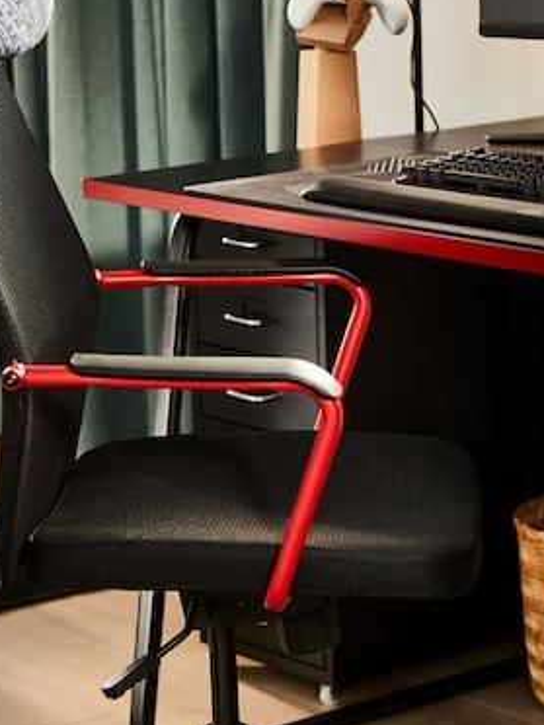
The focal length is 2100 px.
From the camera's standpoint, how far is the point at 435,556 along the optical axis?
1.84 meters

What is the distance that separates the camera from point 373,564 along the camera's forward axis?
184 centimetres

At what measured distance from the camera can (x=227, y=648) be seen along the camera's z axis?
202 centimetres

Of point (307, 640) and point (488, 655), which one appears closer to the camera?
point (307, 640)

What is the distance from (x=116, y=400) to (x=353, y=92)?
116 cm

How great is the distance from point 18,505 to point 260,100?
71.4 inches

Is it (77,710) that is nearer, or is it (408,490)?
(408,490)

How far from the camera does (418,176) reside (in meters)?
2.41

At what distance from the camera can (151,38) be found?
372 centimetres

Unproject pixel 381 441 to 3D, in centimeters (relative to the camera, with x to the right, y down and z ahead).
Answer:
(11, 8, 216)

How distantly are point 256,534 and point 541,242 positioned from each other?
0.49 metres

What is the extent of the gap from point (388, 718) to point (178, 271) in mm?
845

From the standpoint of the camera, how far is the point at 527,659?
290cm

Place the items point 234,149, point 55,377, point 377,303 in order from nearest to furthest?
point 55,377 < point 377,303 < point 234,149

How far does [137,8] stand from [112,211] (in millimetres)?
389

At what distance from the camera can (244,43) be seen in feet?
11.6

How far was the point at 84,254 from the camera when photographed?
2159 mm

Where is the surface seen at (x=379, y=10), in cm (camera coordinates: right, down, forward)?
(15, -48, 289)

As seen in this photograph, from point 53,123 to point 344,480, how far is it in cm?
206

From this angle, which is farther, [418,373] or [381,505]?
[418,373]

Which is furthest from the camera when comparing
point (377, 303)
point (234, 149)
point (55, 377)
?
point (234, 149)

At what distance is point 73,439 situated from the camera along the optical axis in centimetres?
206

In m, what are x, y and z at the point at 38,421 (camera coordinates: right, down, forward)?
(-0.21, 0.05, 1.89)
